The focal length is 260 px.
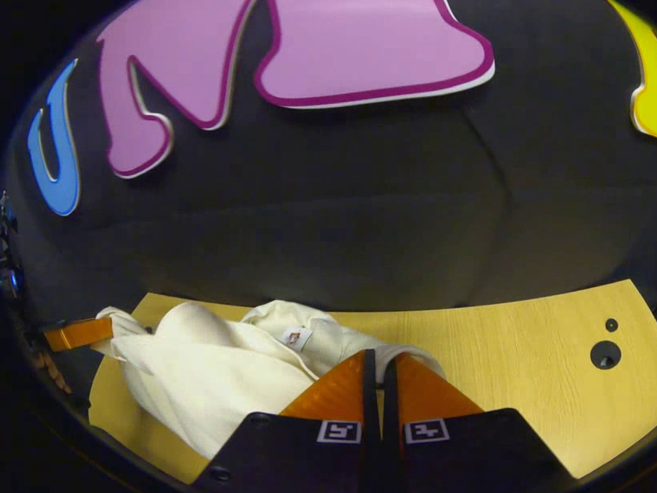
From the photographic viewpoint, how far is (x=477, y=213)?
0.24 m

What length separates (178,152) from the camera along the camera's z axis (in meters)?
0.23

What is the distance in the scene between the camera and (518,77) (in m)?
0.12

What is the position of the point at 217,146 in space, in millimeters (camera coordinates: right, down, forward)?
(-115, -110, 224)

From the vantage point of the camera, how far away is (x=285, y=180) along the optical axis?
0.25 meters

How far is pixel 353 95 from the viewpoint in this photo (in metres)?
0.16

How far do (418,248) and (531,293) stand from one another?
0.23 meters

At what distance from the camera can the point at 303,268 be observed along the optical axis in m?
0.35

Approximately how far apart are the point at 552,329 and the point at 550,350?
4.2 centimetres

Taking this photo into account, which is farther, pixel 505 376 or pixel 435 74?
pixel 505 376

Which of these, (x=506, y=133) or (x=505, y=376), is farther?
(x=505, y=376)

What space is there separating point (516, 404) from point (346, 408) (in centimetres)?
28.2

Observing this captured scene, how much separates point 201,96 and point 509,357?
19.15 inches

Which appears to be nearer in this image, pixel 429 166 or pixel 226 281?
pixel 429 166

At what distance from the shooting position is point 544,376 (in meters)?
0.20

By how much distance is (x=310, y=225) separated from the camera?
288mm

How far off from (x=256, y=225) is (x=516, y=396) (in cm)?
39.9

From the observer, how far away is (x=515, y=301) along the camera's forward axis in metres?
0.32

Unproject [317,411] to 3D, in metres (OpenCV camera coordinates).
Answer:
(-0.007, 0.067, 0.075)

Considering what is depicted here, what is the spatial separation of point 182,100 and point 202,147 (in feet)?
0.21

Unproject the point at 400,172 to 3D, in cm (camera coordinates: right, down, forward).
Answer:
(6.5, -7.7, 22.0)

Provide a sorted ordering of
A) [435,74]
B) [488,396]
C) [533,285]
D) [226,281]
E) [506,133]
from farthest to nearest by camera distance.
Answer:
[226,281] > [533,285] > [488,396] > [506,133] > [435,74]

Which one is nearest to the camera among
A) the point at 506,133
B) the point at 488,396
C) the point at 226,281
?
the point at 506,133
